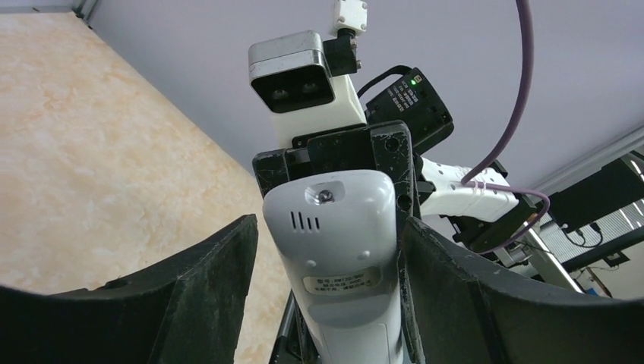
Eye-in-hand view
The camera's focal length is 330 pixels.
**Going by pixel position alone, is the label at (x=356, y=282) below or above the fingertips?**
Below.

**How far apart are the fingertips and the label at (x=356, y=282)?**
3.7 cm.

